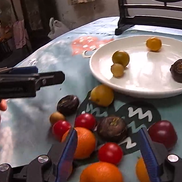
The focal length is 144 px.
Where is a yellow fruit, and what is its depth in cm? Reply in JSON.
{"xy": [102, 95], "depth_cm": 23.2}
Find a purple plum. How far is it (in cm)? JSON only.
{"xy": [162, 133], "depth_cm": 15.4}
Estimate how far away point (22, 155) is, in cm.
18.8
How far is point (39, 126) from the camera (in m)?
0.231
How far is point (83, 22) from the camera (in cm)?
138.3
